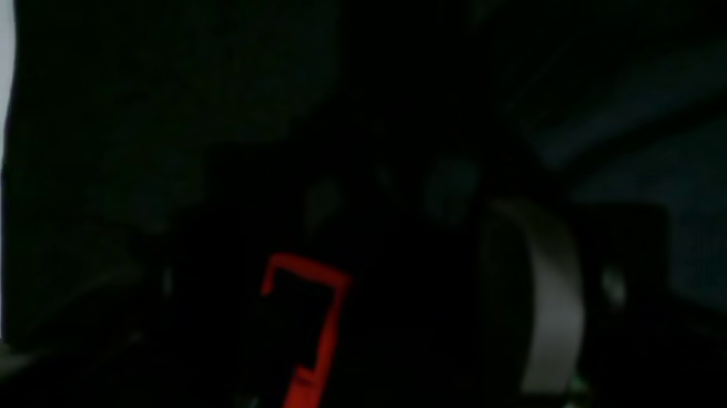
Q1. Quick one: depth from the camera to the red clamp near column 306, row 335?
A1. Approximately 19.6 cm

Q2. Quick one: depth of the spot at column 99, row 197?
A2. Approximately 24.6 cm

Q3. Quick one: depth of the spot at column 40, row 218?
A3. Approximately 26.1 cm

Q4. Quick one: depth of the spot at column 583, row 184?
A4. Approximately 17.0 cm

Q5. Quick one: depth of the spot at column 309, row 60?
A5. Approximately 20.5 cm

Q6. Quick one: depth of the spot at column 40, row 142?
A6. Approximately 26.0 cm

